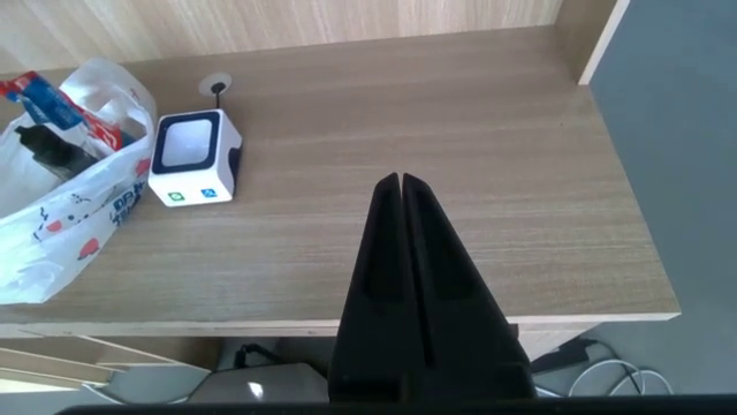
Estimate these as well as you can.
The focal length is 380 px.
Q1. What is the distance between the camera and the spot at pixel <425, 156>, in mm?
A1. roughly 518 millimetres

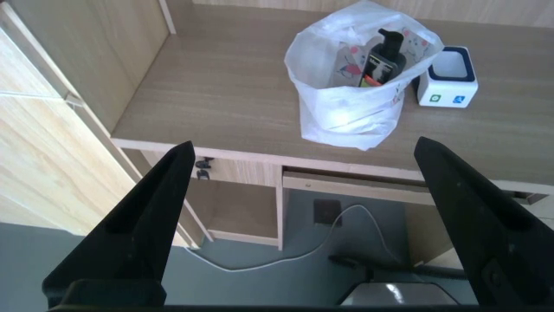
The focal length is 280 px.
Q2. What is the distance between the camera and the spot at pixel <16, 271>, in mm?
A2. roughly 1044 millimetres

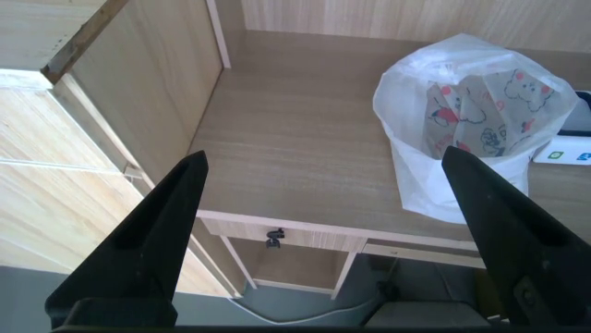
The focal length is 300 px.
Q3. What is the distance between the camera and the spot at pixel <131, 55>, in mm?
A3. roughly 330 millimetres

